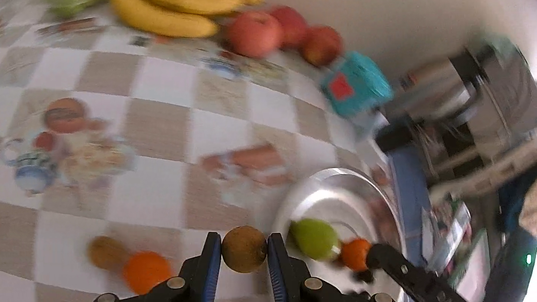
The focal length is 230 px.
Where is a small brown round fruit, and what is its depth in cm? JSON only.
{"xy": [244, 245], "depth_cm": 11.4}
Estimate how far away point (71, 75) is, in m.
0.184
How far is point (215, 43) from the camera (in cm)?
28.5
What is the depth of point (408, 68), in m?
0.443
